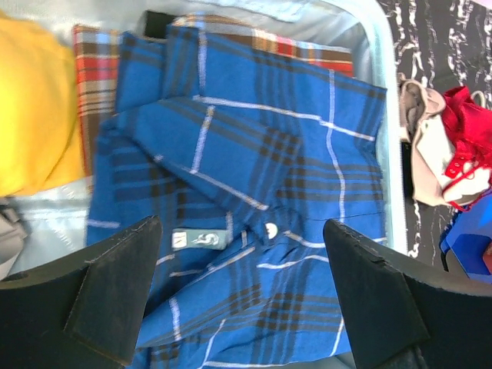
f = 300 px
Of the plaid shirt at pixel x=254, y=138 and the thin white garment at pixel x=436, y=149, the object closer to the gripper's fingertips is the plaid shirt.
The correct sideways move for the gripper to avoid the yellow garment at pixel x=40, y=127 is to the right.
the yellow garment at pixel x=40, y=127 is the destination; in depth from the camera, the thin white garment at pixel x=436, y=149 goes closer
